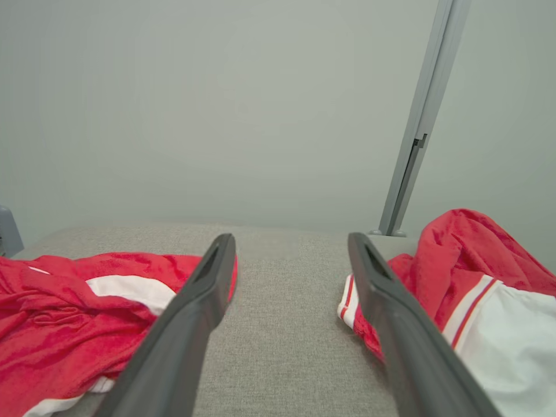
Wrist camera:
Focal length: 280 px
Give me the depth of the surface at (368, 291). A rough figure will do. Spell it out.
Eight centimetres.

Give me the depth of the surface at (69, 50). A rough figure will do. Spell it out.
Fifty-seven centimetres.

Give me the depth of the surface at (479, 153). A rough figure will do. Spell it out.
Sixty-eight centimetres.

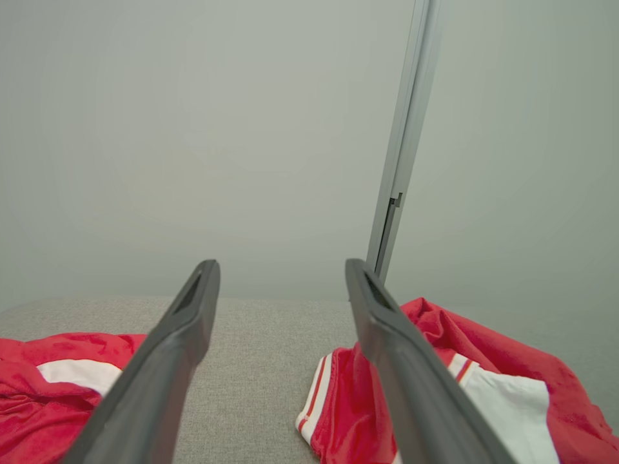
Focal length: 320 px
Give me the depth of the surface at (389, 144). A rough figure will do. Spell it out.
Seventy-one centimetres.

Give me the depth of the surface at (453, 274). A rough figure will do. Spell it out.
Eighty-four centimetres.

Give me the depth of the surface at (380, 178). A rough figure will do. Spell it out.
Seventy-two centimetres.

